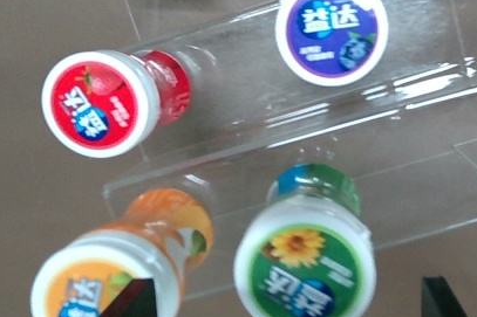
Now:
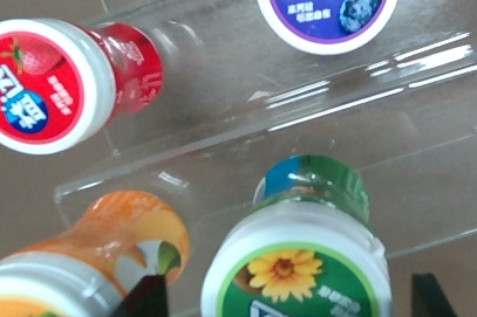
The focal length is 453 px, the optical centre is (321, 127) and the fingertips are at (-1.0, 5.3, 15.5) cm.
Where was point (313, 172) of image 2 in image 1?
[316, 176]
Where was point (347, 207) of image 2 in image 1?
[342, 202]
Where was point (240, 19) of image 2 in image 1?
[257, 50]
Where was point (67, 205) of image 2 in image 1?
[113, 199]
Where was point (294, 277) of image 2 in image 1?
[303, 250]
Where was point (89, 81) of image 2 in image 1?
[143, 101]
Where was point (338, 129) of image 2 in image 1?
[336, 143]
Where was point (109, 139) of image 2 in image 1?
[142, 147]
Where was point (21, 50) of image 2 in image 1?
[91, 76]
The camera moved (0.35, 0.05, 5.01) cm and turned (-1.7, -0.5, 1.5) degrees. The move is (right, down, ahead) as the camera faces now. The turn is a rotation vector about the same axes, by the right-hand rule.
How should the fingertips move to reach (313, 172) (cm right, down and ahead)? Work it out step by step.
Match in image 1: (316, 176)
Lens distortion: small
Without the rotation = (316, 176) rotated by (1.7, 0.5, -1.5) degrees = (321, 163)
Parallax in y = 163 - 172 = -9 px, too small to triangulate
Depth ≈ 17.9 cm
Right of the camera = (x - centre x) × depth / focal length = (313 - 321) × 17.9 / 453 = -0.3 cm
Down from the camera = (y - centre y) × depth / focal length = (172 - 127) × 17.9 / 453 = 1.8 cm
Offset = (right, down, depth) - fingertips = (-0.3, 1.8, 17.9) - (-1.0, 5.3, 15.5) = (0.7, -3.5, 2.4) cm
Between the fingers? no
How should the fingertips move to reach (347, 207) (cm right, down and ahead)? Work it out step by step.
Match in image 1: (342, 202)
Lens distortion: small
Without the rotation = (342, 202) rotated by (1.7, 0.5, -1.5) degrees = (348, 188)
Parallax in y = 188 - 207 = -19 px
Pixels from centre = 188 - 127 = 61 px
Depth = (focal length × move down - pixels from centre × move ahead) / parallax = (453 × 0.05 - 61 × 5.01) / (-19) = (22.65 - 305.61) / (-19) = -282.96 / (-19) = 14.9 cm
Right of the camera = (x - centre x) × depth / focal length = (347 - 321) × 14.9 / 453 = 0.9 cm
Down from the camera = (y - centre y) × depth / focal length = (207 - 127) × 14.9 / 453 = 2.6 cm
Offset = (right, down, depth) - fingertips = (0.9, 2.6, 14.9) - (-1.0, 5.3, 15.5) = (1.9, -2.7, -0.6) cm
Between the fingers? no
